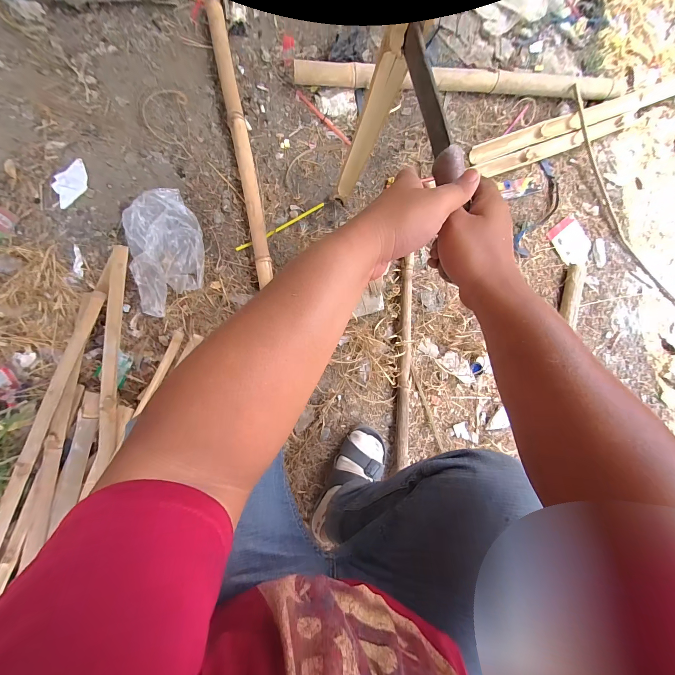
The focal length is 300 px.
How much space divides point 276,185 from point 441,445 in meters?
0.752

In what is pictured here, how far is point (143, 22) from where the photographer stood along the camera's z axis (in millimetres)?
674

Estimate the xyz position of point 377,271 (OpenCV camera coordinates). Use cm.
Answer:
(3.5, -5.8, 26.2)

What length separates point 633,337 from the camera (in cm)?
85.5

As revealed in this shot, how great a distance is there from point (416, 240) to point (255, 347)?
0.151 meters

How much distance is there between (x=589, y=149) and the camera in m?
0.849

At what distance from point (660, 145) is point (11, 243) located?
67.75 inches

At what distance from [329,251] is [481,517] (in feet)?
1.146

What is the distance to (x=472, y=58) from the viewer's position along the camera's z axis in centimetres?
81.3

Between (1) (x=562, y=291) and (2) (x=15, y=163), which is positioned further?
(1) (x=562, y=291)

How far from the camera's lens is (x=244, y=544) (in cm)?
32.9

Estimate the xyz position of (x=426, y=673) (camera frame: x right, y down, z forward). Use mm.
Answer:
(74, 279, 247)

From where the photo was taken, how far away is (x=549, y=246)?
813 millimetres

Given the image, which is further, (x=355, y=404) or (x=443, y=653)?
(x=355, y=404)

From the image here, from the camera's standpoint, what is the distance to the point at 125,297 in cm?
66.3

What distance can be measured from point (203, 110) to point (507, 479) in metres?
0.936

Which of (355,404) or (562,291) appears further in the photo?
(562,291)

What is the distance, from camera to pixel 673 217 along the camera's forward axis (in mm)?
897

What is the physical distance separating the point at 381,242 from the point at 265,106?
0.737 m

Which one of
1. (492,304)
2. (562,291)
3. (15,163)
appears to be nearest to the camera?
(492,304)

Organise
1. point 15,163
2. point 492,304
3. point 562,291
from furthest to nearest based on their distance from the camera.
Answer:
point 562,291, point 15,163, point 492,304

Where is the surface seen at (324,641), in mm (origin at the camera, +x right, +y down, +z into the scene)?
(-9, 210, 205)

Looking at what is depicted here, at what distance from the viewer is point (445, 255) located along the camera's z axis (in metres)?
0.274
